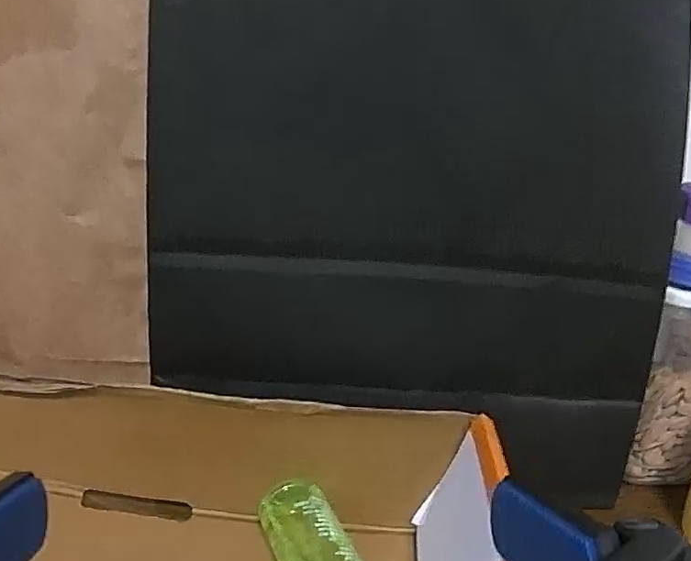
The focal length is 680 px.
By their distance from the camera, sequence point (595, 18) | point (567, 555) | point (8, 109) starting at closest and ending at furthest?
1. point (567, 555)
2. point (595, 18)
3. point (8, 109)

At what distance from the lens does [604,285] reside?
0.316 m

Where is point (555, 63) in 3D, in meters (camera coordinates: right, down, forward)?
(0.096, -0.098, 0.289)

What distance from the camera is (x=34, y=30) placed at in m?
0.339

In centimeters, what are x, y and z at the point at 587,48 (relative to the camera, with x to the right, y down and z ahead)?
(11.2, -10.6, 28.5)

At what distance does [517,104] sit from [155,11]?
0.170 m

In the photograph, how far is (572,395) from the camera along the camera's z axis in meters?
0.335

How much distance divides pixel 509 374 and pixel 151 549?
196mm

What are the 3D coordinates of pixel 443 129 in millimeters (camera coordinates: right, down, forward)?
(45, -68, 302)

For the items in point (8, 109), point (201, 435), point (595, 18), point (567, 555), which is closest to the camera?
point (567, 555)

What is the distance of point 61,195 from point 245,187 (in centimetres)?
11.9

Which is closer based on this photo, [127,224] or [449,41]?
[449,41]

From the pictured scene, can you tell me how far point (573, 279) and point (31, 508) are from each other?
0.269m

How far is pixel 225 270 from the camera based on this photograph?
0.322 metres

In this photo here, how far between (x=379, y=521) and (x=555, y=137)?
20.2 cm

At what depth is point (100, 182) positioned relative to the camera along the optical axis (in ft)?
1.171

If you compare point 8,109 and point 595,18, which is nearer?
point 595,18

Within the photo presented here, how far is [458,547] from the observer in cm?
25.8

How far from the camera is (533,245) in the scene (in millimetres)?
314

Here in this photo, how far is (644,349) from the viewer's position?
1.063 feet

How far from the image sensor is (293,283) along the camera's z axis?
1.064 ft

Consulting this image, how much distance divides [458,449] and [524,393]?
0.172 feet

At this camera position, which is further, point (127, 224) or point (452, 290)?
point (127, 224)
